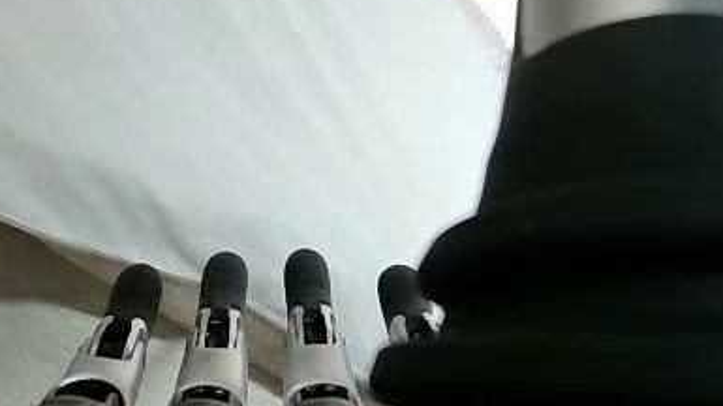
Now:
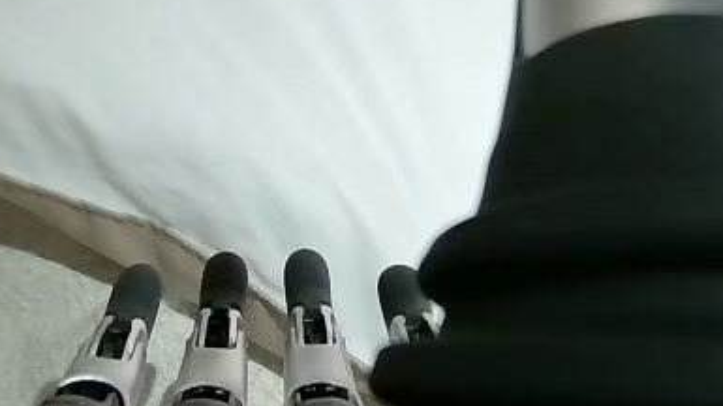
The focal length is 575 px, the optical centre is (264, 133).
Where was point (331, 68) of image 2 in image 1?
[326, 139]
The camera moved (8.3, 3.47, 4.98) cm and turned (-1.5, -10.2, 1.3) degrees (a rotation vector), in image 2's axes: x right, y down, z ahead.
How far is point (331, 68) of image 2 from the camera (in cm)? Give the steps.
Match in image 1: (326, 139)
Lens distortion: small
With the camera's turn undone = (326, 139) rotated by (1.5, 10.2, -1.3) degrees = (433, 121)
Disparity in x = 433 - 331 = 102 px
Pixels from centre = 433 - 264 = 169 px
Depth = (focal length * move right - pixels from centre * move ahead) / disparity = (575 * 8.3 - 169 * 4.98) / 102 = (4772.5 - 841.62) / 102 = 3930.88 / 102 = 38.5 cm
